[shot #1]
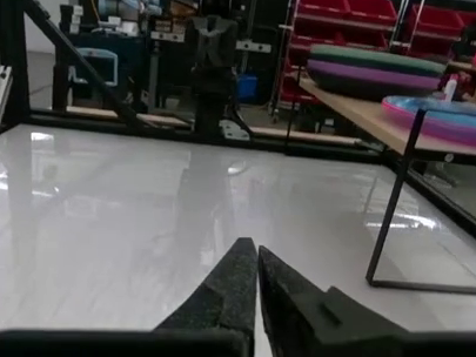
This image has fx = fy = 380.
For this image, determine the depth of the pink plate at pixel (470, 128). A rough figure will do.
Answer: 357 millimeters
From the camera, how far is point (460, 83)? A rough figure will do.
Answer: 3182 millimeters
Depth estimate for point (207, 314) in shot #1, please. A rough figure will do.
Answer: 63 millimeters
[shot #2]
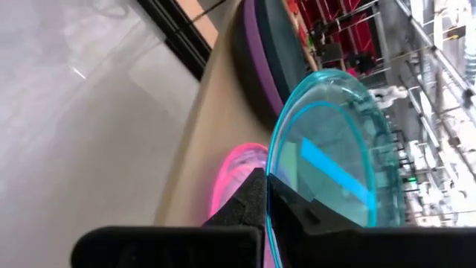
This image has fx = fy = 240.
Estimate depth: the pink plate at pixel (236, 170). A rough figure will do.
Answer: 170 millimeters
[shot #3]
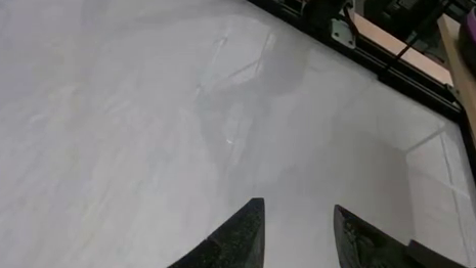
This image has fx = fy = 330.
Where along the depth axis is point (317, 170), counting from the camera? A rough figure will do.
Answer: 405 millimeters
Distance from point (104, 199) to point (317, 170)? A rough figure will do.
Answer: 242 millimeters
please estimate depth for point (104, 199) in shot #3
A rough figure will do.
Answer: 287 millimeters
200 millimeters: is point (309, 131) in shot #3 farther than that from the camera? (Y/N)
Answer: Y
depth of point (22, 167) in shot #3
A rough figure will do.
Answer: 277 millimeters
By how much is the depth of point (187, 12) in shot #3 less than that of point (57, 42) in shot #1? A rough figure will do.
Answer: 164 millimeters
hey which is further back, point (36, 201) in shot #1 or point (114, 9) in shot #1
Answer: point (114, 9) in shot #1
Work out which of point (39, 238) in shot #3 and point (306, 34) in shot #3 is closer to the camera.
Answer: point (39, 238) in shot #3
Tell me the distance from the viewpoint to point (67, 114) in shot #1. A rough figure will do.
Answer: 725 millimeters
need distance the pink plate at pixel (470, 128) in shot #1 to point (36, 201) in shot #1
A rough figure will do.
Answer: 456 millimeters
